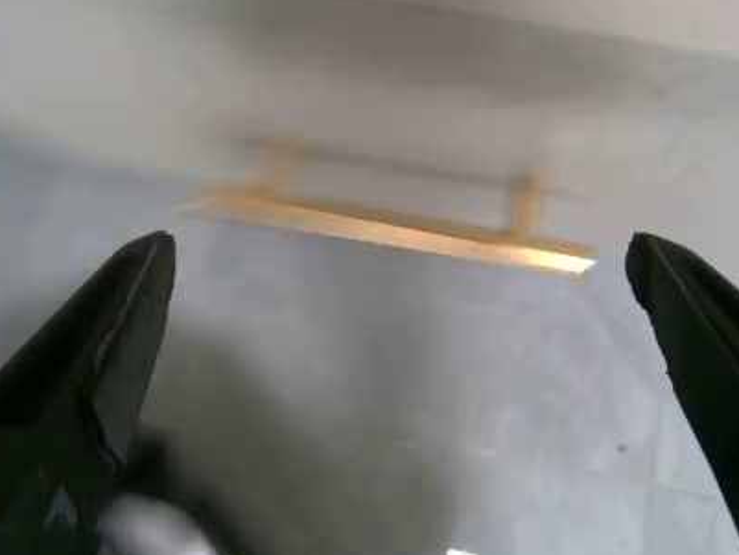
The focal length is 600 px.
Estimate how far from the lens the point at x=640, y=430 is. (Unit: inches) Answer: 24.5 in.
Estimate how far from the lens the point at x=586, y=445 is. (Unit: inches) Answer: 24.5 in.
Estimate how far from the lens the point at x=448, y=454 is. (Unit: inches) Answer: 24.6 in.
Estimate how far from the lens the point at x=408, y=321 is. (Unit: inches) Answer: 25.0 in.
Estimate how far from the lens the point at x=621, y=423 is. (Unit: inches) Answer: 24.5 in.
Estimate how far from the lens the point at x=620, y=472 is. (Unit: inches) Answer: 24.4 in.
